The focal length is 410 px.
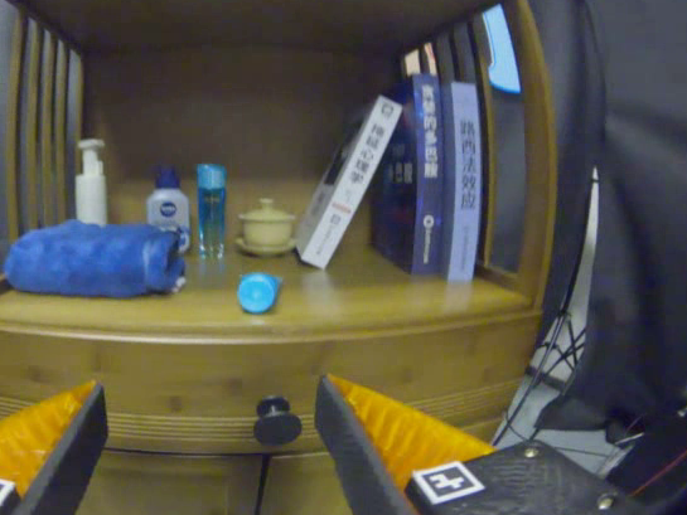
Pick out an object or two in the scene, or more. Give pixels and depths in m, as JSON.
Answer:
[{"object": "white pump bottle", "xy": [90, 184], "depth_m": 0.483}, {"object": "countertop", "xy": [390, 297], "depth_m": 0.422}, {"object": "rolled blue towel", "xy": [96, 258], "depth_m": 0.333}, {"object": "dark round knob", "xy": [277, 422], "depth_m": 0.297}, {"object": "small lidded cup", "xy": [265, 226], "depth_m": 0.573}, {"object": "small white bottle", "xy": [167, 204], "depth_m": 0.561}]

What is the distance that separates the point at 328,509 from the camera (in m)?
0.381

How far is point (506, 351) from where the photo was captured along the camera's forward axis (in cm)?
39.4

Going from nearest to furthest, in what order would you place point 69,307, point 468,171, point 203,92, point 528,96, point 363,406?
point 363,406
point 69,307
point 528,96
point 468,171
point 203,92

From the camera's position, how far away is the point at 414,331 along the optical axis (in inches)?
13.88

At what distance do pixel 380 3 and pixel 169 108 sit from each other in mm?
385

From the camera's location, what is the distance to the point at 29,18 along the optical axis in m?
0.289

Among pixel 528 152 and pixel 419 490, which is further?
pixel 528 152

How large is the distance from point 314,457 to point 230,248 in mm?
406

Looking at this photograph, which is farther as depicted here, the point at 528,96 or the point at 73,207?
the point at 73,207

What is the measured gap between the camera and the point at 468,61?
0.483 m

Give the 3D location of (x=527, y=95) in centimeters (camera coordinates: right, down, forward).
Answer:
(20.8, -18.1, 37.3)

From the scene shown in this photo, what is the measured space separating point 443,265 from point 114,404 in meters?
0.391

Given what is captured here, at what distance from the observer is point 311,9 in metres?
0.414

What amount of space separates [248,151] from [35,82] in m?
0.352

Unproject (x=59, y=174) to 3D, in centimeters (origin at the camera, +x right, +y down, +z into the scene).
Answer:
(-38.7, -13.3, 46.4)

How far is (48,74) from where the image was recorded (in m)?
0.381

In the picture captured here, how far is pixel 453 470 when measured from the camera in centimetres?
8.6
